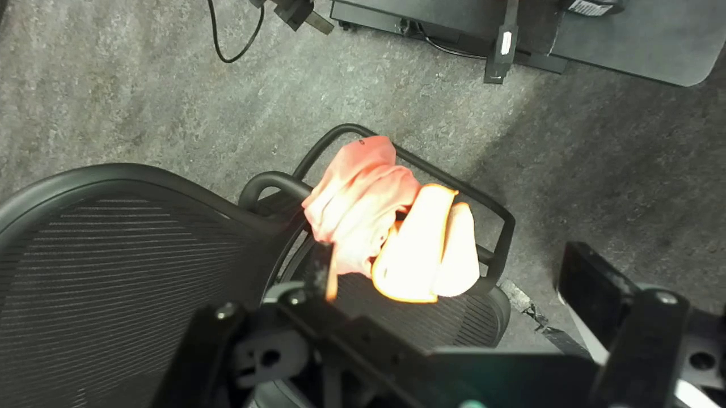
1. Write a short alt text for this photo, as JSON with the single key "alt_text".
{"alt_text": "Crumpled pink and pale cloth on a black mesh chair, seen from above on a grey floor"}
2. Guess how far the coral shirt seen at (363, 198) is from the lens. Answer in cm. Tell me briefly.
55.3 cm, roughly.
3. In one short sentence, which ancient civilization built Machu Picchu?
The Inca civilization built Machu Picchu.
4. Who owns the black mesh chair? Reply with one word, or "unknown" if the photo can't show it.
Unknown
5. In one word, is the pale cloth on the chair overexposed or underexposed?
Overexposed
